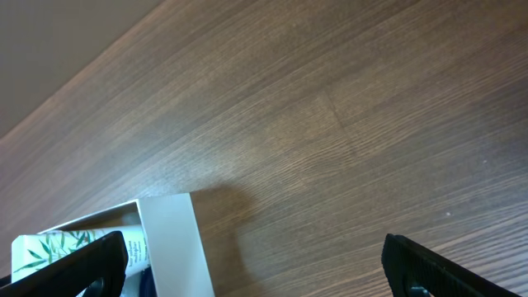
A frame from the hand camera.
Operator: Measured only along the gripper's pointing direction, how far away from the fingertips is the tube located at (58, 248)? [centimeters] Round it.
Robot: About 10 centimeters, forward only.
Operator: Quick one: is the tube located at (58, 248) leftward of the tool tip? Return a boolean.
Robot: true
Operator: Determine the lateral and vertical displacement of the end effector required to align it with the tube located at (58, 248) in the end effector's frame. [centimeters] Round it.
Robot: You'd move 18 centimeters left and 10 centimeters down.
